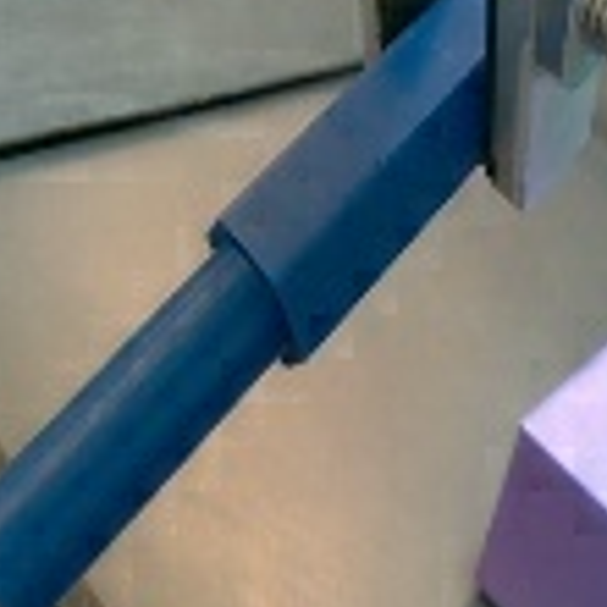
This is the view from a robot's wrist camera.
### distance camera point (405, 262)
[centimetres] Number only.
39.5

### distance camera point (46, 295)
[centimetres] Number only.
33.0

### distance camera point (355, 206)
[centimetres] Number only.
12.2

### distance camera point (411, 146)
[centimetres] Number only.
12.6

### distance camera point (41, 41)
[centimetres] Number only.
39.2

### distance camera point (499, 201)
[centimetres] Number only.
45.0

